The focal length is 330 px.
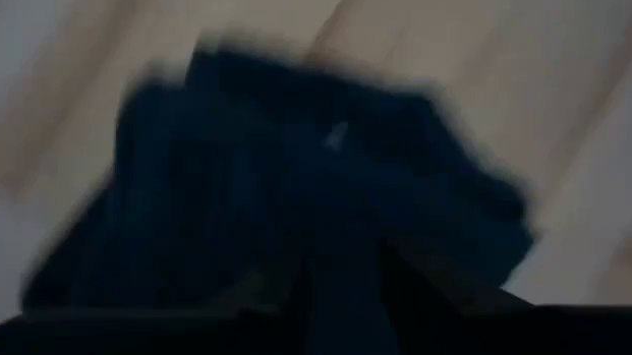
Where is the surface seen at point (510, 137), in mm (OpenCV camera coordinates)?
(99, -20, 167)

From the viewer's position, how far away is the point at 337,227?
0.409ft

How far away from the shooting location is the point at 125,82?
148mm

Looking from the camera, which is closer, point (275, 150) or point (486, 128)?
point (275, 150)

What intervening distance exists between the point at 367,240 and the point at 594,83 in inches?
6.06

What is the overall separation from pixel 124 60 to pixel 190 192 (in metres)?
0.07

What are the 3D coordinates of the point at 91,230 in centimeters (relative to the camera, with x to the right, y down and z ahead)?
(-9.2, 2.2, 13.4)

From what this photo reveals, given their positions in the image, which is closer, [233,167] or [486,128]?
[233,167]

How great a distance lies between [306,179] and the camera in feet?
0.42

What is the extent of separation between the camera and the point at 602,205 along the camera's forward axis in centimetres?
17.3

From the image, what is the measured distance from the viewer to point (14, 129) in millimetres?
144

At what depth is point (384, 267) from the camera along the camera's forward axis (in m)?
0.10

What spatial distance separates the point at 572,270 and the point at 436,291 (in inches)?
6.31

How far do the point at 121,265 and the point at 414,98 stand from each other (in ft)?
0.46

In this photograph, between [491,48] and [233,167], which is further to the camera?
[491,48]

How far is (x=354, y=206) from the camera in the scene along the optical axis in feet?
0.42

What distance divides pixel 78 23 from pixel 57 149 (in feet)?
0.18

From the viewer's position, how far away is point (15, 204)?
5.70 inches

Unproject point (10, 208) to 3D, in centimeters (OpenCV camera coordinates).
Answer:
(-13.5, 1.4, 14.5)

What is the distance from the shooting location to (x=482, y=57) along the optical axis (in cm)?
16.4

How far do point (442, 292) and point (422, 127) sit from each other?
97mm
